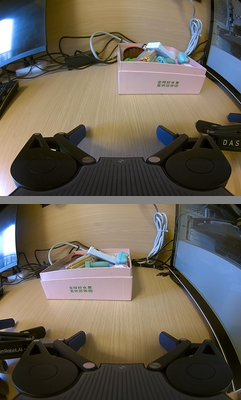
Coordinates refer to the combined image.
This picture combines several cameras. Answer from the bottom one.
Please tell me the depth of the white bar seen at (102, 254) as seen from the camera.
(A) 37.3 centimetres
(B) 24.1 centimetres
(B)
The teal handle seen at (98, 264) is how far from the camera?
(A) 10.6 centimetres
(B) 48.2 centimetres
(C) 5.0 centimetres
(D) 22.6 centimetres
(D)
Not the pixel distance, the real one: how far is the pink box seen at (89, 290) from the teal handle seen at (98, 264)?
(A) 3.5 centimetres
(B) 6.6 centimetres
(B)
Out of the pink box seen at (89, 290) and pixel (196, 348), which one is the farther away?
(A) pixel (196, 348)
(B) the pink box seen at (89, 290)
(B)
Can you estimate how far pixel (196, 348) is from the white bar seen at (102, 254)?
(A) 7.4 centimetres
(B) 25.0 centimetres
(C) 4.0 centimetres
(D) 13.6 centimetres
(B)
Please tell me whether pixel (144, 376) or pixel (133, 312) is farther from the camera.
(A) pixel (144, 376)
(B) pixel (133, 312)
(B)
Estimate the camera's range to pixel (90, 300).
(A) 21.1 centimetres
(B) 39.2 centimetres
(A)
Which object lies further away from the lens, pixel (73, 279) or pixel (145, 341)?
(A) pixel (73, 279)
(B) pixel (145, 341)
(A)
